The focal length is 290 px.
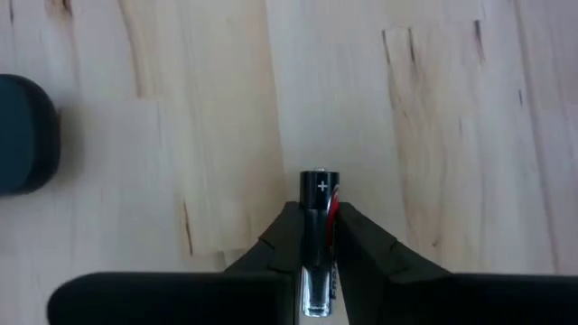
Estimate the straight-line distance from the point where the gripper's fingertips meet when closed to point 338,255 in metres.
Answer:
0.021

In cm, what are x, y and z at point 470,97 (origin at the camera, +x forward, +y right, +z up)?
(10.7, 6.6, 2.5)

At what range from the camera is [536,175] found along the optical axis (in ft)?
0.348

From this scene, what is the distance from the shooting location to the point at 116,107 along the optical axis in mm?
108

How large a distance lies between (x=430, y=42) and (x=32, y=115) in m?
0.137

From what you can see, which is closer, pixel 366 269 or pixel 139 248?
pixel 366 269

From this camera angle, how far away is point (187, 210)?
107mm

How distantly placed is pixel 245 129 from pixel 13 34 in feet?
0.312

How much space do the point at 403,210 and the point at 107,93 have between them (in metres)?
0.118

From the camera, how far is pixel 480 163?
4.18 inches

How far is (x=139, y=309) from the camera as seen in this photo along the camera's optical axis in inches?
1.40

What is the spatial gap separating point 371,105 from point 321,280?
6.4 cm

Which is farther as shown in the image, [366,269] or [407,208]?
[407,208]

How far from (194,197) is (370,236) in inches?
2.54

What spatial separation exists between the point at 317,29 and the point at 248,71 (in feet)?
0.099

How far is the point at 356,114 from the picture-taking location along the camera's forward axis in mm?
107

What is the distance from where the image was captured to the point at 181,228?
107 mm

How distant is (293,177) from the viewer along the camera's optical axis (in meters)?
0.107

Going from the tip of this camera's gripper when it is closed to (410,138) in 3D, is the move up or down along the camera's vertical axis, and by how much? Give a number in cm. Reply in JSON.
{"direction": "up", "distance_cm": 2.9}

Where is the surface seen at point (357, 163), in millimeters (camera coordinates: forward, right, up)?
(107, 24, 1)

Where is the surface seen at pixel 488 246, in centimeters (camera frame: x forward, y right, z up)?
(10.5, 7.1, -2.9)

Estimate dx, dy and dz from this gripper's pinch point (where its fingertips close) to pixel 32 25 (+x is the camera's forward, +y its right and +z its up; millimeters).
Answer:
(0, -108, 72)

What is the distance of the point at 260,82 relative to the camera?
0.108 m

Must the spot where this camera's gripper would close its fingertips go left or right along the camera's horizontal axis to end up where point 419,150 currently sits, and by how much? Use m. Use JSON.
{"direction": "right", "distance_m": 0.037}
